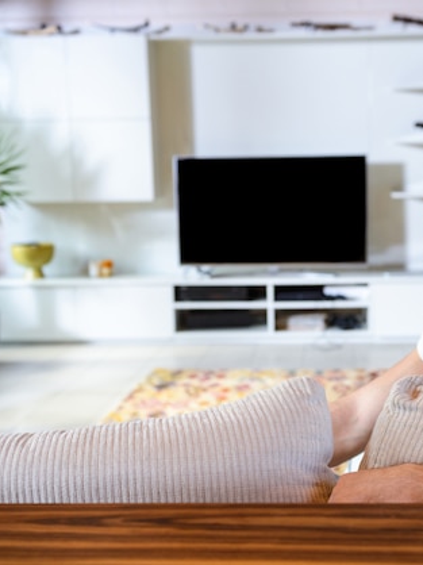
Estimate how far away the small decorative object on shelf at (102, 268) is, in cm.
532.4
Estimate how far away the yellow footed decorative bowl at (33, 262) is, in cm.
514.8
